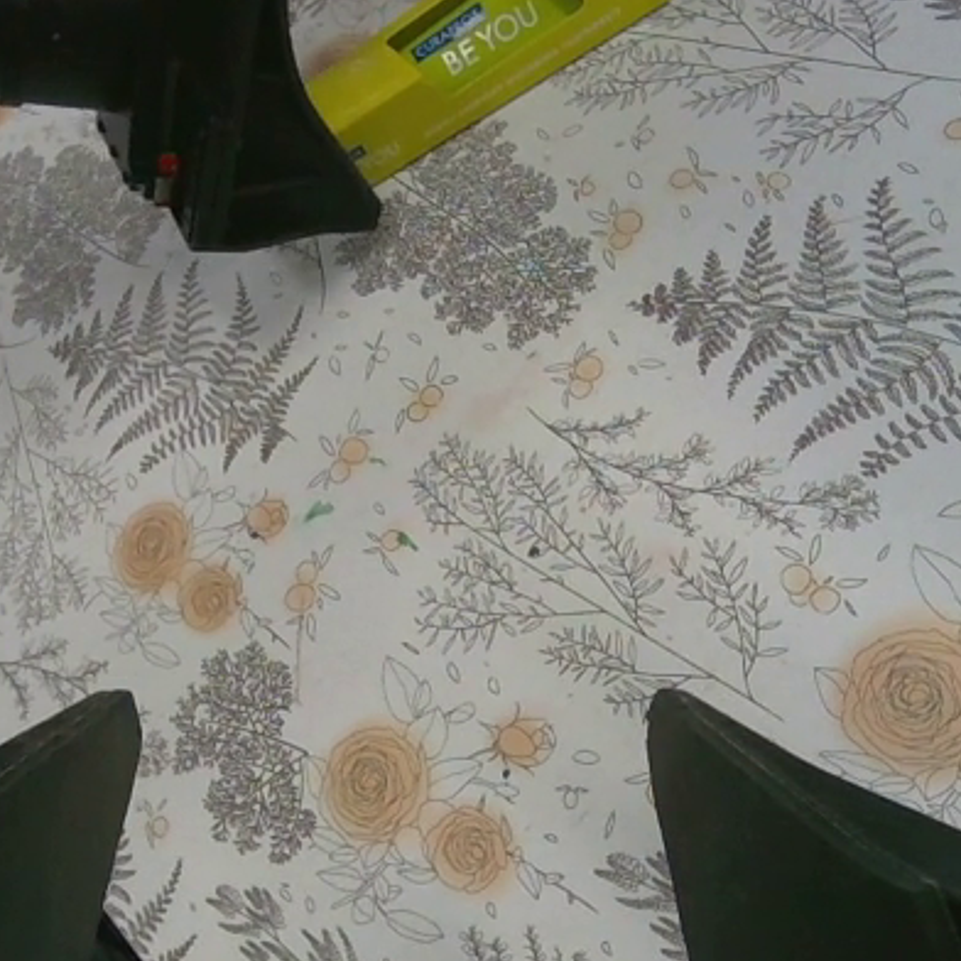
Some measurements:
Straight-line range from the fingertips to the yellow Curaprox box at x=471, y=47: 0.328 meters.
